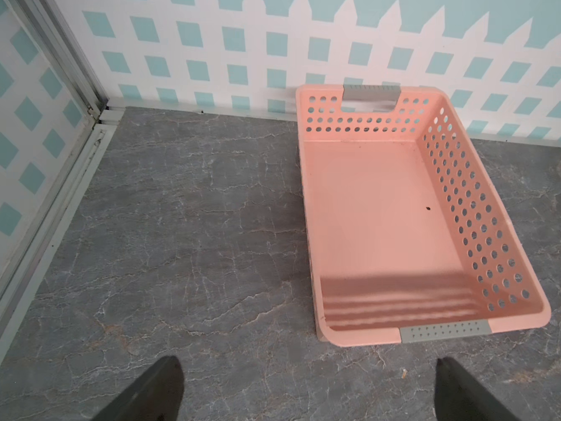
Question: Say the depth of point (378, 145). Report lengths in metres.
Answer: ~0.425 meters

Question: Depth estimate for point (97, 312), please. Report lengths in metres.
Answer: ~0.308 meters

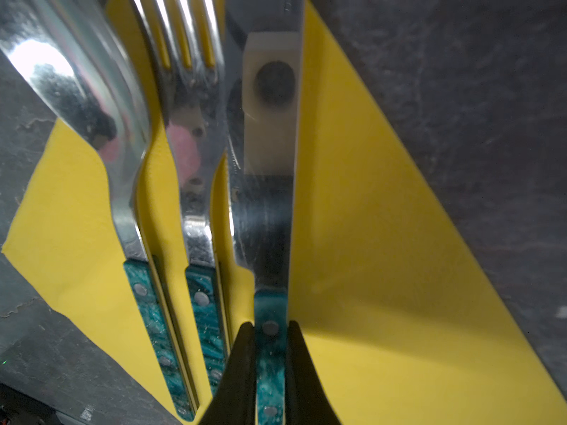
Question: Say the depth of point (76, 179). Report lengths in metres.
Answer: ~0.095 meters

Question: Depth estimate for point (353, 232), please. Report lengths in metres.
Answer: ~0.078 meters

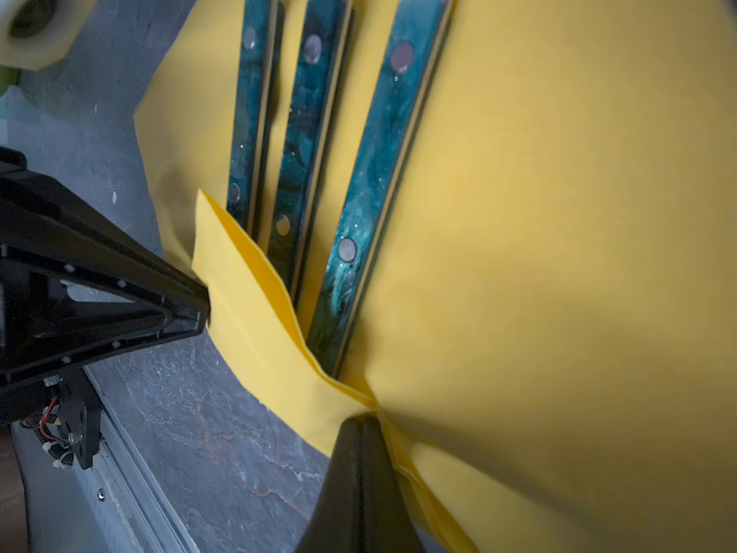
Question: Say the depth of point (326, 444). Report lengths in metres.
Answer: ~0.105 meters

Question: Depth estimate for point (11, 350), please. Report lengths in metres.
Answer: ~0.107 meters

